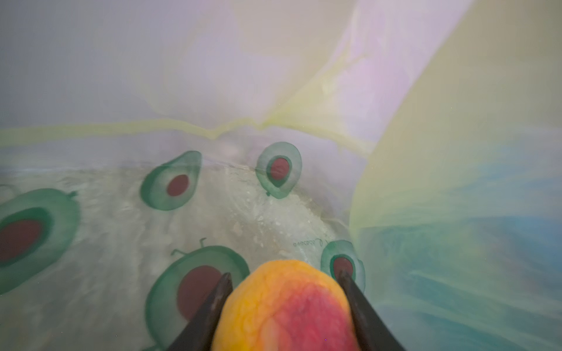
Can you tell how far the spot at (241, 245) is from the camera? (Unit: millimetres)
142 millimetres
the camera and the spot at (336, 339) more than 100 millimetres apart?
No
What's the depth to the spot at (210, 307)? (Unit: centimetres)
6.8 centimetres
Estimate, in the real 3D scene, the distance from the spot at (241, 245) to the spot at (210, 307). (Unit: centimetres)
7.4 centimetres
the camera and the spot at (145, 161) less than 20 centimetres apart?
Yes
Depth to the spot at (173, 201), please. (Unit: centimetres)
14.0 centimetres
